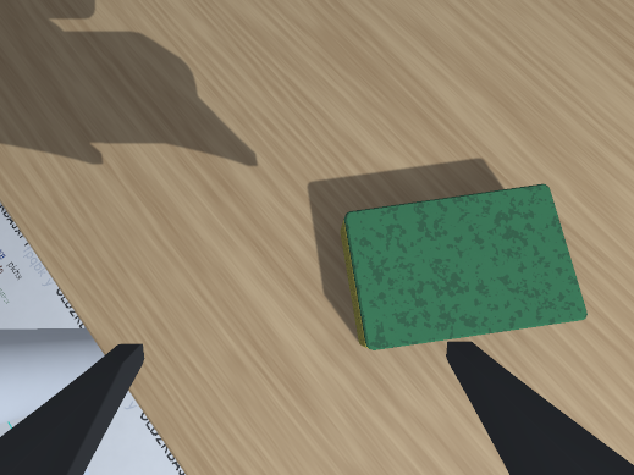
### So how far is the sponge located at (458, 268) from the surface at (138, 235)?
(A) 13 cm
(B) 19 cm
(B) 19 cm

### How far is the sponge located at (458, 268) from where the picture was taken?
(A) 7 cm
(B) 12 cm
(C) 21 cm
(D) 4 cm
(C) 21 cm

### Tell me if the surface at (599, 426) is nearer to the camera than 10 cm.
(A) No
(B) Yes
(A) No

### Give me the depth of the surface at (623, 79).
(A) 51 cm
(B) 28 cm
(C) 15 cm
(B) 28 cm

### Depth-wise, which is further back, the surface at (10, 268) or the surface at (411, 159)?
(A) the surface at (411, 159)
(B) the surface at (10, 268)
(B) the surface at (10, 268)

